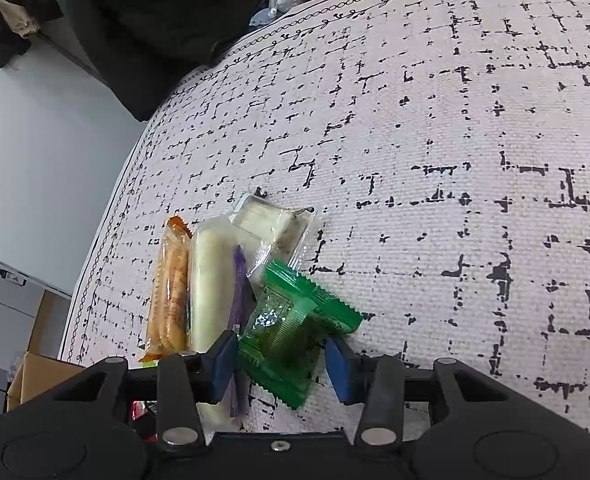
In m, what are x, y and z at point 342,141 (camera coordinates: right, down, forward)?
(0.032, -0.068, 0.224)

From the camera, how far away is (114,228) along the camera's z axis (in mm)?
445

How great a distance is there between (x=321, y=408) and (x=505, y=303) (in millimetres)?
98

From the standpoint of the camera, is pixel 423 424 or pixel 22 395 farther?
pixel 22 395

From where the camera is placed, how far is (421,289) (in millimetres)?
145

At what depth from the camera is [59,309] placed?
5.892 ft

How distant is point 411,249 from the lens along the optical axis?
15.7cm

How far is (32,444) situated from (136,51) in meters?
0.559

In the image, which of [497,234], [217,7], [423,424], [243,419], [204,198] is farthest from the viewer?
[217,7]

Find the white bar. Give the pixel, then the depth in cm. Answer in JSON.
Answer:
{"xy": [212, 289], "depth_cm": 18.1}

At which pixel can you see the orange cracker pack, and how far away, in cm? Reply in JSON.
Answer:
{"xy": [170, 298], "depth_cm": 20.2}

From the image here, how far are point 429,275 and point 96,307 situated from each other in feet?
1.360

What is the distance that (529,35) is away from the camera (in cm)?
15.5

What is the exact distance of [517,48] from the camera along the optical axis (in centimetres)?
15.9

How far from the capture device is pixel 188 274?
0.675 ft

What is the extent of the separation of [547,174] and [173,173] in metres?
0.368

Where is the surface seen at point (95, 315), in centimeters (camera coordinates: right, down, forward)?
(-26.7, 9.8, 38.7)

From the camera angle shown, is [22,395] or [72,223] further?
[72,223]

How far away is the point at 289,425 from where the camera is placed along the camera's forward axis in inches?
6.06

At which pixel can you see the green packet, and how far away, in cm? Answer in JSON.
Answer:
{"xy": [294, 335], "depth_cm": 14.2}
